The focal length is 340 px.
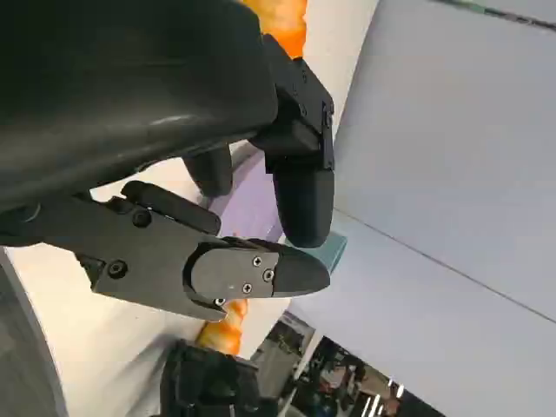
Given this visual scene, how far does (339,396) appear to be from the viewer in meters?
2.593

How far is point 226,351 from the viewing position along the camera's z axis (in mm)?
445

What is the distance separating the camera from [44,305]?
0.215 metres

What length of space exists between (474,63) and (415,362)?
58.9cm

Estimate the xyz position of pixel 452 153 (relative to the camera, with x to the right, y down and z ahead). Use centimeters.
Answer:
(25.6, -8.6, 51.4)

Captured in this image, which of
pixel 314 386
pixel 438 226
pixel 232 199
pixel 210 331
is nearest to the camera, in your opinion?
pixel 232 199

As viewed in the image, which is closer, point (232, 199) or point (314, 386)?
point (232, 199)

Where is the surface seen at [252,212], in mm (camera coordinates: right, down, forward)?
(-33, 3, 370)

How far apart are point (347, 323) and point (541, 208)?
1.517ft

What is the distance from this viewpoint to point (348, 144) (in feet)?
1.966

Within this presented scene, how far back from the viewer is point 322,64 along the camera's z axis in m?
0.422

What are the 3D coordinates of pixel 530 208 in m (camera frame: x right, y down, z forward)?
(0.356, -0.001, 0.486)

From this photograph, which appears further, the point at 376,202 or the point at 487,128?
the point at 376,202

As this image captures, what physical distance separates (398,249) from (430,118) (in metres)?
0.247

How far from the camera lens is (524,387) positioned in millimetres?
608

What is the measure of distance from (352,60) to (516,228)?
0.353m

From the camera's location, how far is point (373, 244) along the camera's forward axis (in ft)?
2.168

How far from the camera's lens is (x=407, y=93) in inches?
20.12

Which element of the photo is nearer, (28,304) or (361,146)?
(28,304)

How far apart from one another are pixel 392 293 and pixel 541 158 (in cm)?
35.3

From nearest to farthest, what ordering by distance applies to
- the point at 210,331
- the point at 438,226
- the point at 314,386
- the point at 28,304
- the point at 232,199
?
the point at 28,304 < the point at 232,199 < the point at 210,331 < the point at 438,226 < the point at 314,386

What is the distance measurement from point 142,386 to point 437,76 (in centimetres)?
55.4

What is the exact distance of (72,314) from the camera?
0.788 feet
